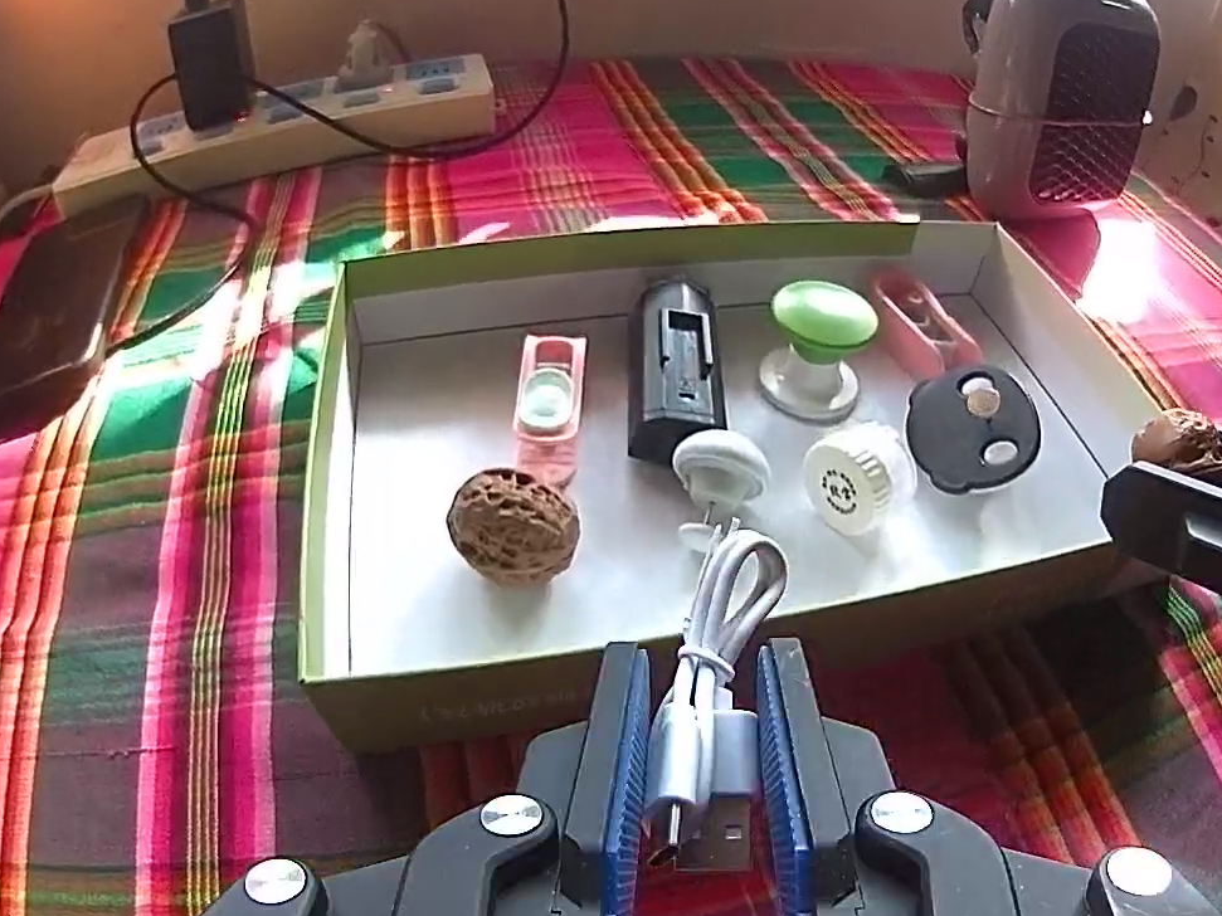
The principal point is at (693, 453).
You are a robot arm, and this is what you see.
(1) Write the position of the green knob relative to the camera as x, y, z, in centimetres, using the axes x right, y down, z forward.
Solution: (3.6, -3.9, 22.2)
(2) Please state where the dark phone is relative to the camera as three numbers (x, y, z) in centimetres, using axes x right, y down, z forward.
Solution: (-26.4, -6.0, 23.1)
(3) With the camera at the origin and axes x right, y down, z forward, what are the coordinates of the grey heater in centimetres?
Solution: (16.7, -17.1, 30.3)
